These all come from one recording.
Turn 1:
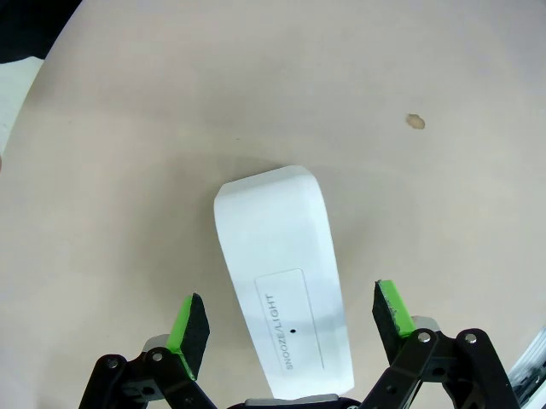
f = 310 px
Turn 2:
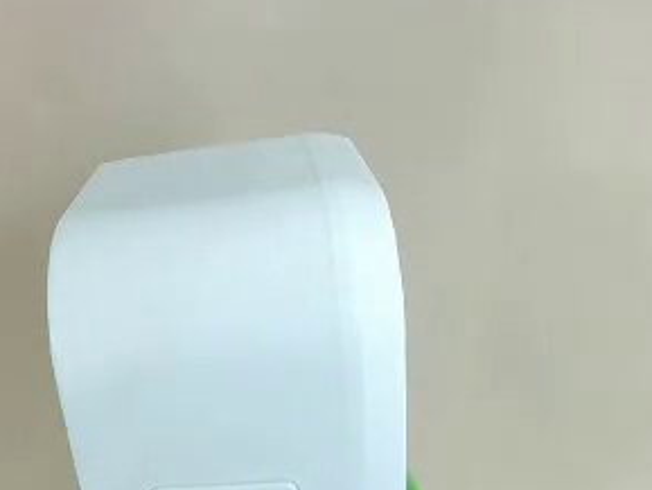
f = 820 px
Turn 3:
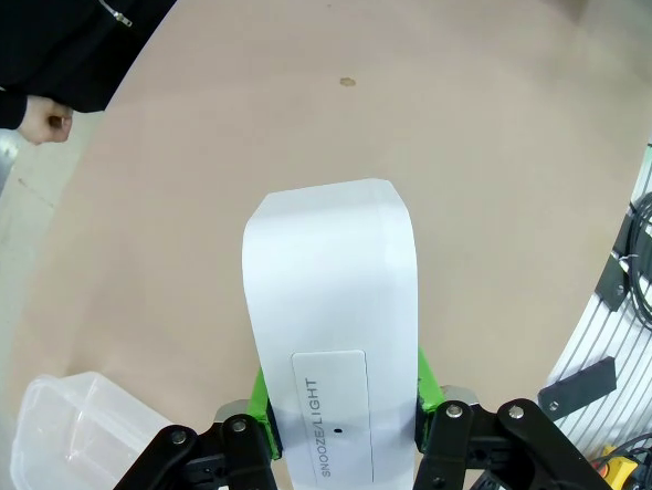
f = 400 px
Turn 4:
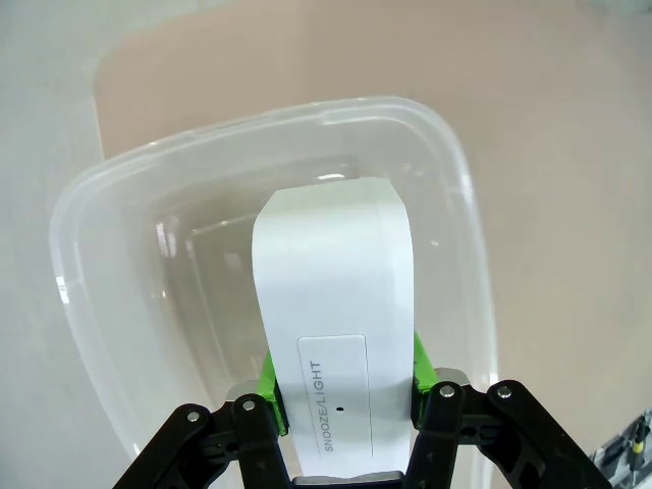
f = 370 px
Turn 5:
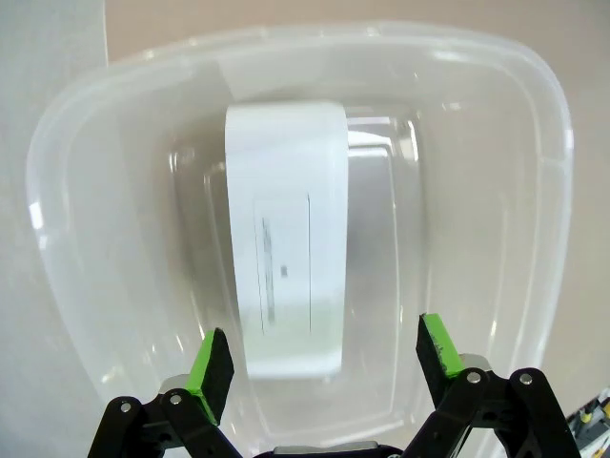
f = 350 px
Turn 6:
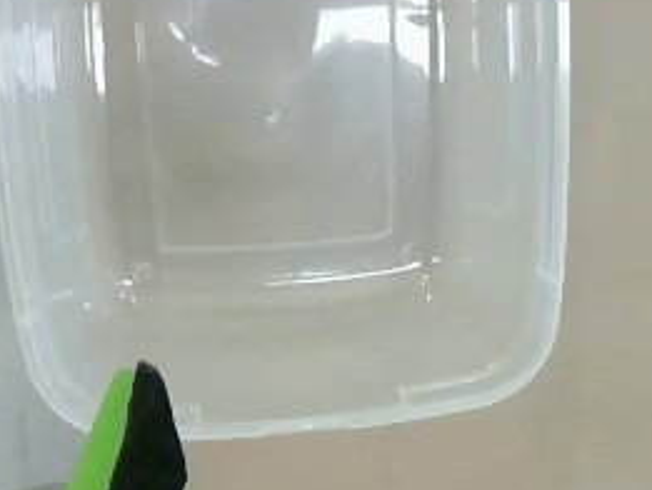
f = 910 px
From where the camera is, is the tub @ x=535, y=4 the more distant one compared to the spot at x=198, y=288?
no
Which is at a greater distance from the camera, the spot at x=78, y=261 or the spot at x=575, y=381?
the spot at x=575, y=381
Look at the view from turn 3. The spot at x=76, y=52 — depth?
42.8 centimeters
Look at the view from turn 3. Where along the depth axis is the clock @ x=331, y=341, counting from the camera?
10.6 centimeters
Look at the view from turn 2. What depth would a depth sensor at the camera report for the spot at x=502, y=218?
33.1 centimeters
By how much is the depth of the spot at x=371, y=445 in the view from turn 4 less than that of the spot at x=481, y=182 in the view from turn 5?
9.6 centimeters
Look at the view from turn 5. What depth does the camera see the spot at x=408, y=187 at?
21.8 centimeters
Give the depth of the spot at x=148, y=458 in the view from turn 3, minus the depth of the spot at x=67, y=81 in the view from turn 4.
-12.8 centimeters
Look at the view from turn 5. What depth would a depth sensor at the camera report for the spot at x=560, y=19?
18.9 centimeters
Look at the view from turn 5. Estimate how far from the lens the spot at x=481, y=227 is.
23.5 centimeters
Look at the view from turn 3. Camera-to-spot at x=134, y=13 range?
46.2 centimeters
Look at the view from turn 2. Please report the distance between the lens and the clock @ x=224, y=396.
10.1 centimeters
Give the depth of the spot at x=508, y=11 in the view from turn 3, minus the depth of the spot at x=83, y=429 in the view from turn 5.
14.1 centimeters
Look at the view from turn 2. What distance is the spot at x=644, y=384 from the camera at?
37.3 centimeters
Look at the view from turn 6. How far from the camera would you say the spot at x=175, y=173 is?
42.0 centimeters
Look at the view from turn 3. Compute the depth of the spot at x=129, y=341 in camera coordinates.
40.8 centimeters
